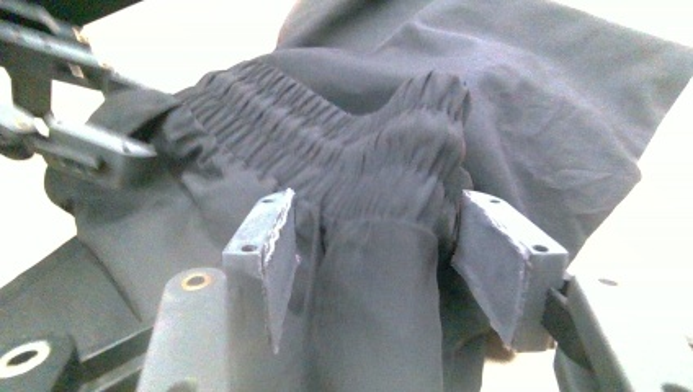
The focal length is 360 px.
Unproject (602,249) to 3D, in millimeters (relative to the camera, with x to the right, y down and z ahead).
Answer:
(121, 25, 166)

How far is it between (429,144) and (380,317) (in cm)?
6.2

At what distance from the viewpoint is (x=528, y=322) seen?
0.243 feet

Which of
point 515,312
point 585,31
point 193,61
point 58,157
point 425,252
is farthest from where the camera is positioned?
point 193,61

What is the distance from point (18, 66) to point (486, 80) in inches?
9.08

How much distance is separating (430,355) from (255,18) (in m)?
0.392

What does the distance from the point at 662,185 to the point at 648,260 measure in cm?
5.1

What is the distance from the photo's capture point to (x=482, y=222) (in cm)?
9.3

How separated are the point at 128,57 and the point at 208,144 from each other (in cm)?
26.7

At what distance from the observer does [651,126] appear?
0.186 meters

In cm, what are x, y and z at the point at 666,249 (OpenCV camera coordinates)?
(14.7, 2.5, 16.2)

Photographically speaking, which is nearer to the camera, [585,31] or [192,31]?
[585,31]

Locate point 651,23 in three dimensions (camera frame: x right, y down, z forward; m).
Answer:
(0.243, -0.137, 0.281)

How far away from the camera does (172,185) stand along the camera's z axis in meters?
0.177

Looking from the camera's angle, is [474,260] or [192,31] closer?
[474,260]

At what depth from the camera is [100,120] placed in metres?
0.180

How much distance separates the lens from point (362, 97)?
0.184 m

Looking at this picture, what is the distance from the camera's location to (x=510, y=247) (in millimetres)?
79

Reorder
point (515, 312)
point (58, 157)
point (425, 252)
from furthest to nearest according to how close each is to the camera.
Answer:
point (58, 157) → point (425, 252) → point (515, 312)

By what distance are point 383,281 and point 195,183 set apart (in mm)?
113

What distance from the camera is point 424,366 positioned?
91 mm

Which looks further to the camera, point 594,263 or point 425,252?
point 594,263

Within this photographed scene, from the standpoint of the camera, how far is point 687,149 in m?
0.197
